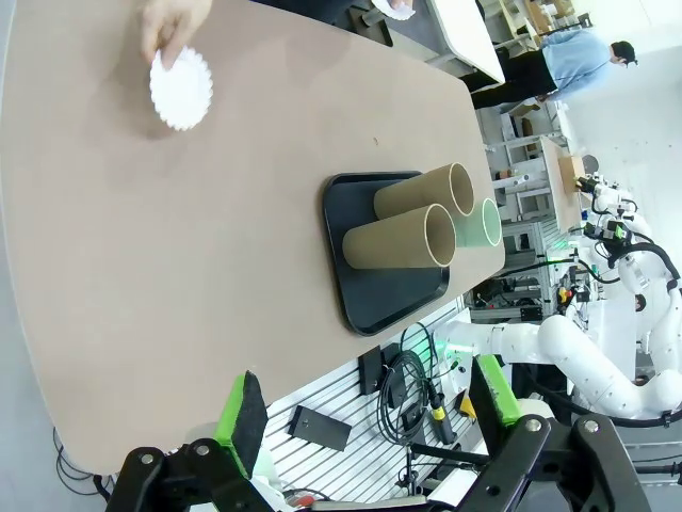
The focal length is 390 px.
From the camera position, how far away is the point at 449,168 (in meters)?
0.561

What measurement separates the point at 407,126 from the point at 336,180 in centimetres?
29.8

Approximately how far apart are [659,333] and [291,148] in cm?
99.6

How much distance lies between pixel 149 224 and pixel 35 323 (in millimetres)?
167

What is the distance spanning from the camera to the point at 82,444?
30.5 cm

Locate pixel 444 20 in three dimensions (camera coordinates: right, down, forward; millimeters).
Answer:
(370, -824, 1131)

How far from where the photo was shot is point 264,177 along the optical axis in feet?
1.680

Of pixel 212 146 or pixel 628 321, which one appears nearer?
pixel 212 146

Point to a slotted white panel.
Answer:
(339, 380)

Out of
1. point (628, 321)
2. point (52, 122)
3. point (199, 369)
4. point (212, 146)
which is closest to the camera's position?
point (52, 122)

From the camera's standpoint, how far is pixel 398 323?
680mm

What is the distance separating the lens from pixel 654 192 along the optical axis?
378.1 cm

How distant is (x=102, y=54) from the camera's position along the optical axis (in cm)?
35.0

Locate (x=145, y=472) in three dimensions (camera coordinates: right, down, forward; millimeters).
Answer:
(-49, 54, 79)

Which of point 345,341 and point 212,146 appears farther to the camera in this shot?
point 345,341

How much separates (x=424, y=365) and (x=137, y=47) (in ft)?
3.161

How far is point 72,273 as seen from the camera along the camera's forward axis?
1.064 ft

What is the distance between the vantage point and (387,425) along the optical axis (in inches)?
33.14
